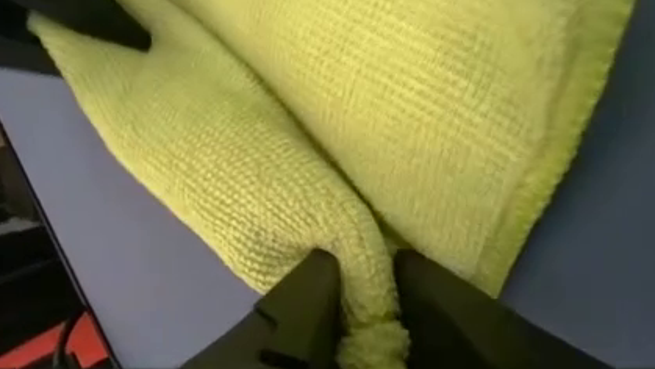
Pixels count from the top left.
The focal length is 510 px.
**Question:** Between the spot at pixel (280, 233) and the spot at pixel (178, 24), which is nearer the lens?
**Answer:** The spot at pixel (280, 233)

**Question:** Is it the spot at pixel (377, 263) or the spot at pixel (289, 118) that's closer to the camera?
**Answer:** The spot at pixel (377, 263)

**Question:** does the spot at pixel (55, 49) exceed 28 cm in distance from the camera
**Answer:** No

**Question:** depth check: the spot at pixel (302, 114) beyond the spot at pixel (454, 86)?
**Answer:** Yes

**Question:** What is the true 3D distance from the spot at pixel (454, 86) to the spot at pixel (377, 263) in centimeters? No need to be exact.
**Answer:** 4 cm

